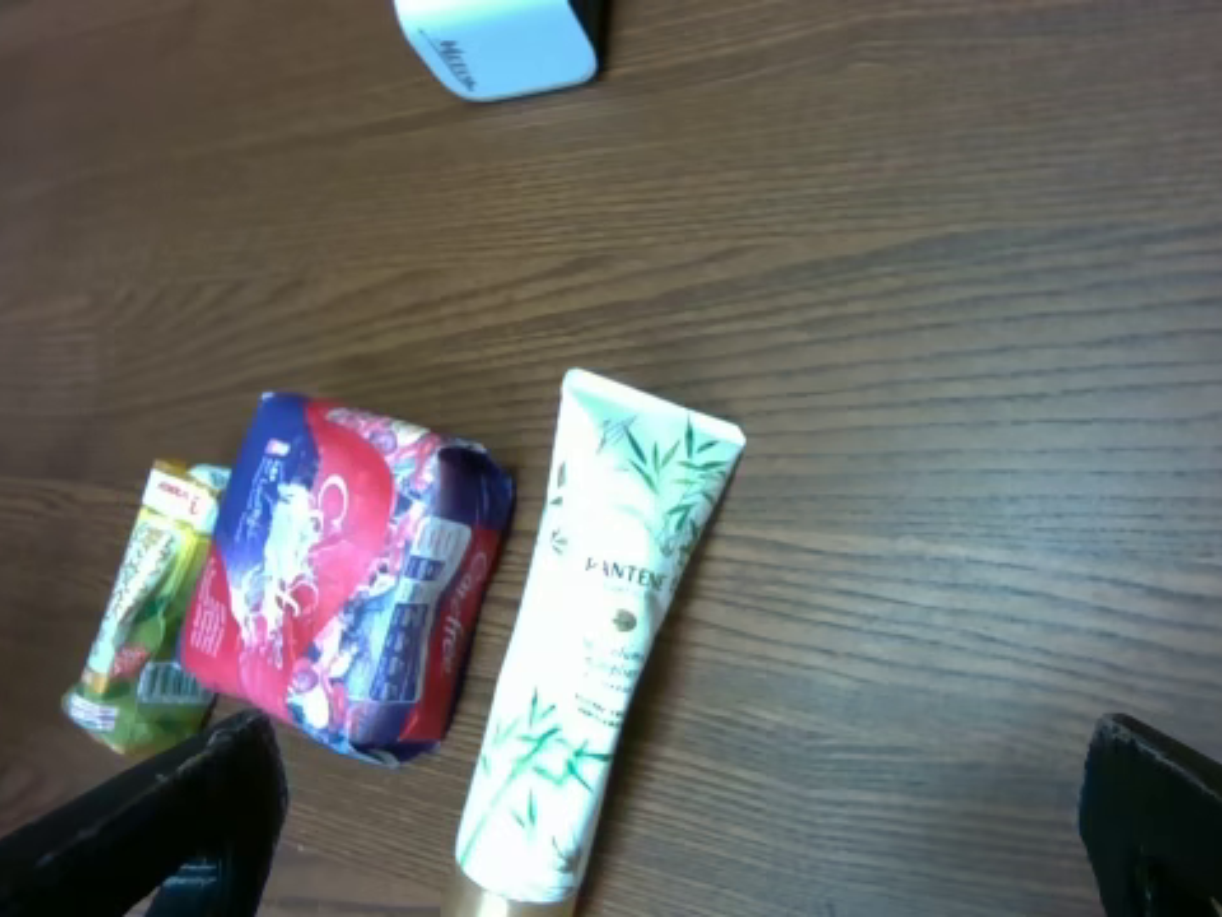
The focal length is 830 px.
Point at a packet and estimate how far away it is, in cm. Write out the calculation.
Position in the image: (138, 701)
Endpoints: (118, 751), (226, 470)
Span in the image = sqrt((226 - 118)**2 + (751 - 470)**2) = 301 px
Physical span ~ 13.7 cm
Depth = focal length * physical span / span in the image = 830 * 13.7 / 301 = 37.8 cm
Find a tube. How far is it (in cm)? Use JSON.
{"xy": [642, 462], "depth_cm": 30.4}
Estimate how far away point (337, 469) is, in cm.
33.4
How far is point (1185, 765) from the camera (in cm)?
7.7
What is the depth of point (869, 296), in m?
0.328
